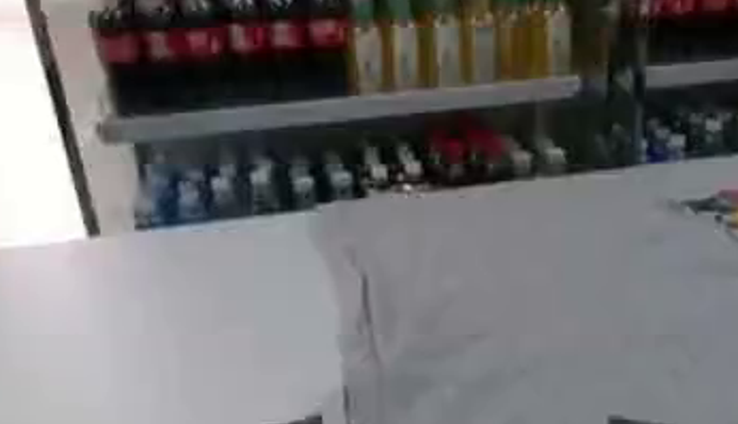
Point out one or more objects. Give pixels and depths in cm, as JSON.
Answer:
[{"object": "shirt", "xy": [681, 292], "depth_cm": 39.0}]

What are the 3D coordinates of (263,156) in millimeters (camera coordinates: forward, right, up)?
(1484, -213, 112)

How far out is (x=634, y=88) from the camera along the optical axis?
4.042 feet

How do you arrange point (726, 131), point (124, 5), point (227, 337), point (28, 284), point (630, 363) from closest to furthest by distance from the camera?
point (630, 363) → point (227, 337) → point (28, 284) → point (124, 5) → point (726, 131)

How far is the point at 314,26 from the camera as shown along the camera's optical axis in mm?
1276

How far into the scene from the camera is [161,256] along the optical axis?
0.51 metres

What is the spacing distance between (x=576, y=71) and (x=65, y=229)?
1.44 metres

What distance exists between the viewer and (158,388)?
35.1 centimetres

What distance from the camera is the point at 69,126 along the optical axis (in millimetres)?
1175

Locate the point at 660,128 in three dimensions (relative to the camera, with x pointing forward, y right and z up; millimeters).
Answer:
(1490, 632, 180)

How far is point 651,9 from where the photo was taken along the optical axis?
1.33m

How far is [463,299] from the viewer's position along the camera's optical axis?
1.337 ft

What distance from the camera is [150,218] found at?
1.34 m

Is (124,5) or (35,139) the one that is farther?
(35,139)

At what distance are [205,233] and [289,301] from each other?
0.14 m

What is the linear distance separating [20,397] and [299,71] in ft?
3.33

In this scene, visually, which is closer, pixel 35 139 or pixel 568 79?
pixel 568 79

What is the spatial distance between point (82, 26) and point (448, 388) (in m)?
1.16
